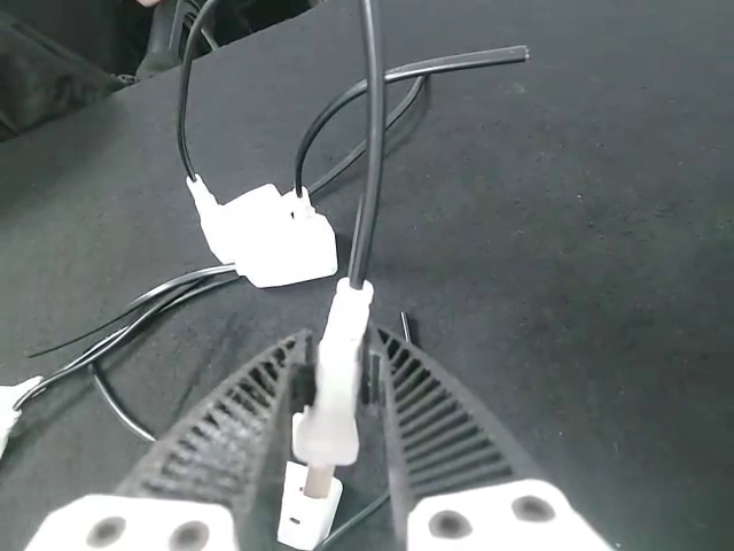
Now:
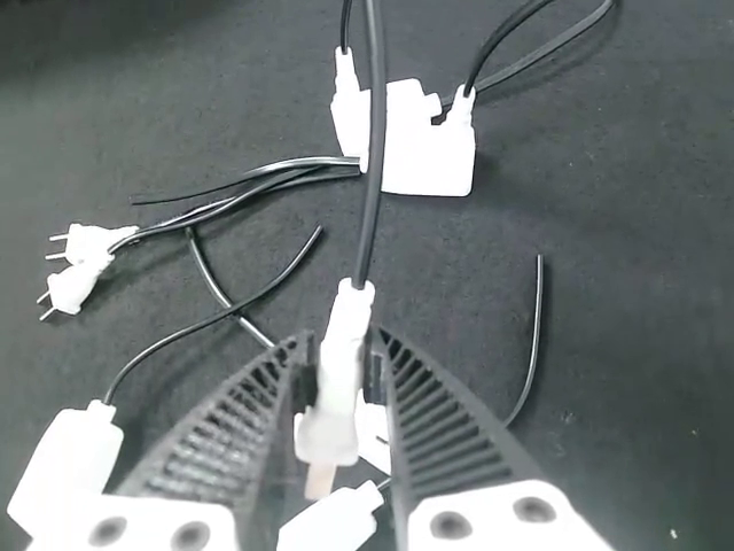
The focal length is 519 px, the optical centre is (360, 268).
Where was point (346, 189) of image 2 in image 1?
[230, 293]
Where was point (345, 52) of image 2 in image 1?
[194, 179]
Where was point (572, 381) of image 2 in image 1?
hidden
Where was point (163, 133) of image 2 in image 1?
[54, 280]
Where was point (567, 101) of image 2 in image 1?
[401, 176]
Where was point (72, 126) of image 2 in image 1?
out of view
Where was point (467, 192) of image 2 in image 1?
[334, 270]
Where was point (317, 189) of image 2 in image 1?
[205, 300]
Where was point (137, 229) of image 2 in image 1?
[41, 378]
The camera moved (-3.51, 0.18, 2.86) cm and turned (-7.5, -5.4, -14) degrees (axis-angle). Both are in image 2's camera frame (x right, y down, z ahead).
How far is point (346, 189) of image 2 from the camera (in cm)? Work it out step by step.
Match in image 1: (230, 293)
Lens distortion: small
Without the rotation = (230, 293) rotated by (7.5, 5.4, 14) degrees = (286, 200)
Disparity in x = 286 - 346 = -60 px
Pixels from centre = 286 - 360 = -74 px
Depth = (focal length · move right - pixels from centre · move ahead) / disparity = (519 · (-3.51) - (-74) · 2.86) / (-60) = (-1821.69 - (-211.64)) / (-60) = -1610.05 / (-60) = 26.8 cm
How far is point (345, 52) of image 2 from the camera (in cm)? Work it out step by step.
Match in image 1: (194, 179)
Lens distortion: small
Without the rotation = (194, 179) rotated by (7.5, 5.4, 14) degrees = (276, 78)
Disparity in x = 276 - 345 = -69 px
Pixels from centre = 276 - 360 = -84 px
Depth = (focal length · move right - pixels from centre · move ahead) / disparity = (519 · (-3.51) - (-84) · 2.86) / (-69) = (-1821.69 - (-240.24)) / (-69) = -1581.45 / (-69) = 22.9 cm
